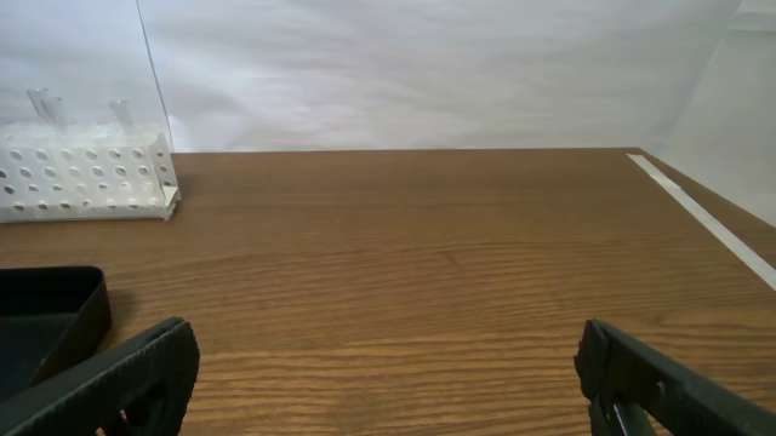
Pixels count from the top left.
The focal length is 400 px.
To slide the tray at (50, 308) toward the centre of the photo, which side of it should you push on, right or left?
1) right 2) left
2
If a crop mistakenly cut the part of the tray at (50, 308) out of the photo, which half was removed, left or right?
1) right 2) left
2
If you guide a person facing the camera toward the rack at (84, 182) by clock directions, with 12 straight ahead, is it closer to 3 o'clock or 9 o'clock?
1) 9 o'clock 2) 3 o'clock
2
